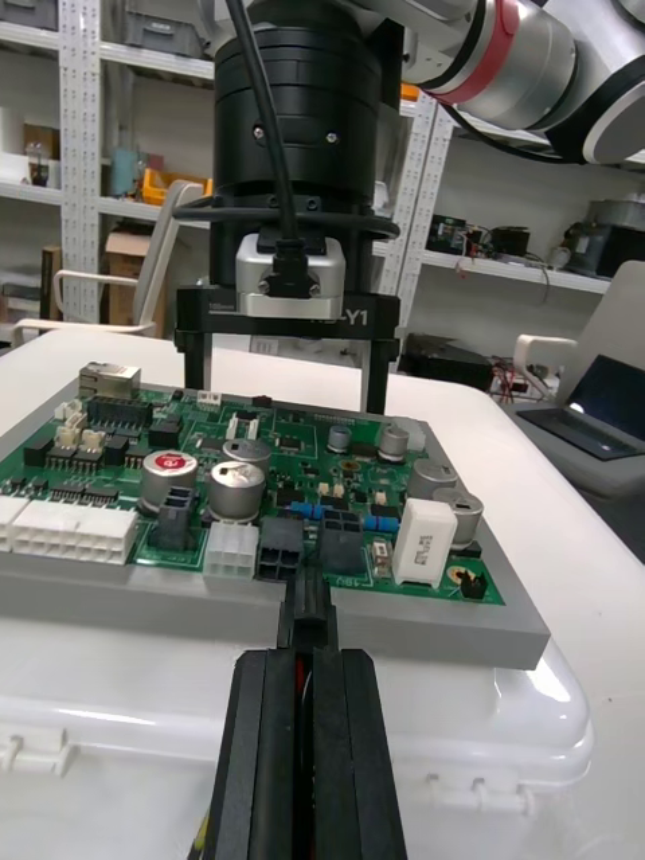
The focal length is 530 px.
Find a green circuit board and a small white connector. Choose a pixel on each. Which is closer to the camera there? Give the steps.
Green circuit board: pixel (301, 458), depth ≈ 23.7 cm
Small white connector: pixel (53, 530), depth ≈ 14.9 cm
Depths: 14.9 < 23.7
Answer: small white connector
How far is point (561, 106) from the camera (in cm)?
37.3
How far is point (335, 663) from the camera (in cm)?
9.8
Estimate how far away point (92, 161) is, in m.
2.143
